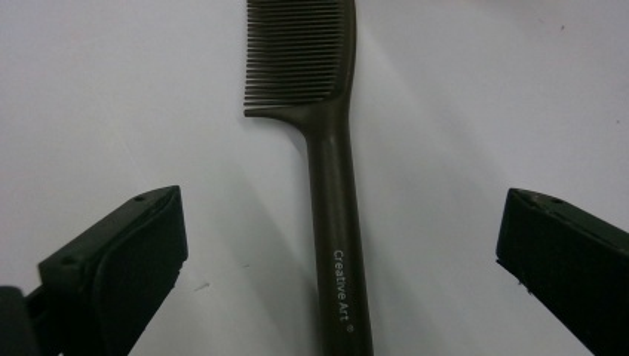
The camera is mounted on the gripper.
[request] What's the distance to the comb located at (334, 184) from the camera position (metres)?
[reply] ~0.129 m
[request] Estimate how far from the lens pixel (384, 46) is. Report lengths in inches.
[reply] ~6.2 in
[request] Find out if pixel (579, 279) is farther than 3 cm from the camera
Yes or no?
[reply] Yes
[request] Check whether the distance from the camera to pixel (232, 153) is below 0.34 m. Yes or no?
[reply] Yes
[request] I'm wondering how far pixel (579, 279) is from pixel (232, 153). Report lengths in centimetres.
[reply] ~12.2 cm
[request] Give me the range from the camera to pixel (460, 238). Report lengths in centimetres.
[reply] ~14.4 cm
